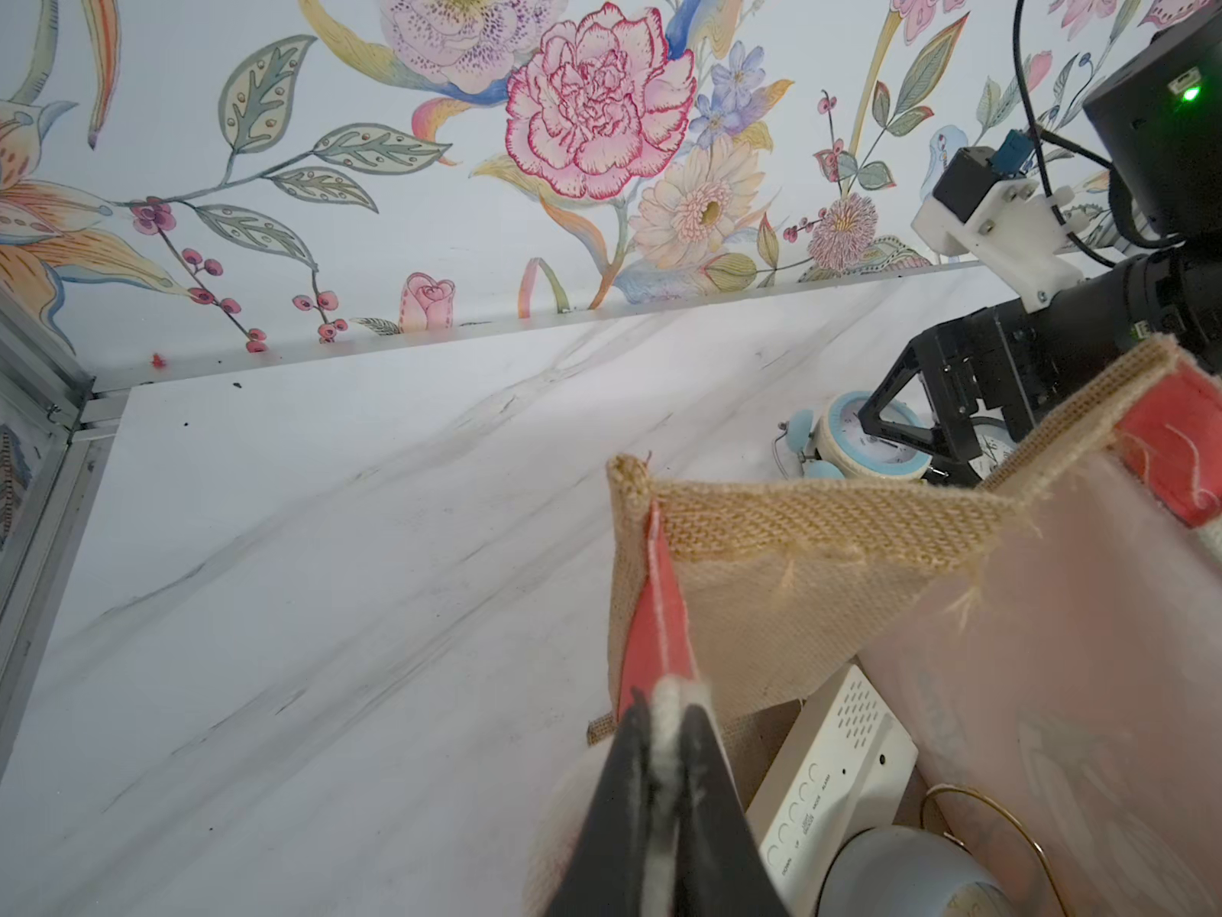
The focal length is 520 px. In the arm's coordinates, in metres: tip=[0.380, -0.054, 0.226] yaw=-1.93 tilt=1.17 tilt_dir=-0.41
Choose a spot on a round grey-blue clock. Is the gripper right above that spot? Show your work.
Round grey-blue clock: pixel (900, 872)
Where the gripper would land: (667, 738)
Gap right in the image ~ 0.113 m
Gap up in the image ~ -0.013 m
Image right, in the arm's axes = (cos(yaw), sin(yaw)) = (cos(-1.93), sin(-1.93)) = (-0.352, -0.936)
Image up, in the arm's axes = (-sin(yaw), cos(yaw)) = (0.936, -0.352)
Move = gap right * image right + gap up * image up = 0.113 * (-0.352, -0.936) + (-0.013) * (0.936, -0.352) = (-0.052, -0.101) m
New position = tip + move = (0.380, -0.054) + (-0.052, -0.101) = (0.328, -0.155) m
Length of the move = sqrt((-0.052)**2 + (-0.101)**2) = 0.114 m
Lined up (within 0.02 m)? 0.114 >= 0.02, so no
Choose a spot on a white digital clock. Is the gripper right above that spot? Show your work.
White digital clock: pixel (836, 761)
Where the gripper would land: (667, 738)
Gap right in the image ~ 0.101 m
Gap up in the image ~ 0.027 m, after correcting for the viewing angle (in raw pixels, the point is below the landing spot)
Image right, in the arm's axes = (cos(yaw), sin(yaw)) = (cos(-1.93), sin(-1.93)) = (-0.352, -0.936)
Image up, in the arm's axes = (-sin(yaw), cos(yaw)) = (0.936, -0.352)
Move = gap right * image right + gap up * image up = 0.101 * (-0.352, -0.936) + 0.027 * (0.936, -0.352) = (-0.010, -0.104) m
New position = tip + move = (0.380, -0.054) + (-0.010, -0.104) = (0.370, -0.158) m
Length of the move = sqrt((-0.010)**2 + (-0.104)**2) = 0.104 m
Lined up (within 0.02 m)? 0.104 >= 0.02, so no
